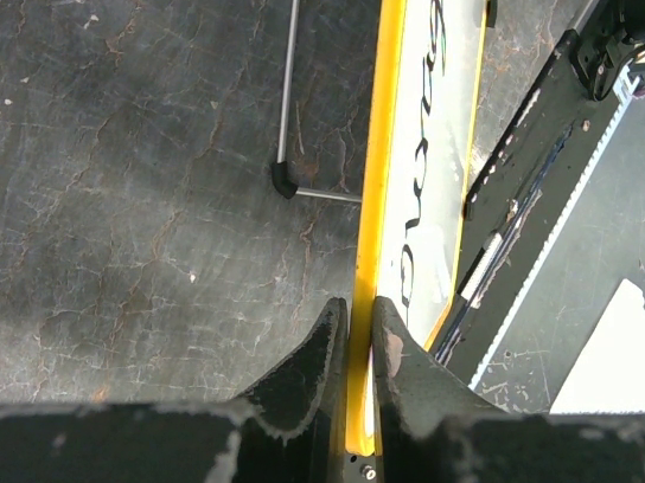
The z-distance from the camera to point (579, 139) is 505 millimeters.
In this image, the depth of point (383, 244) is roughly 138 millimeters.
A straight line from point (594, 75) to point (575, 310) would be 252 millimeters long.
In this photo, of point (575, 310) and point (467, 319), the one closer to the camera is point (467, 319).
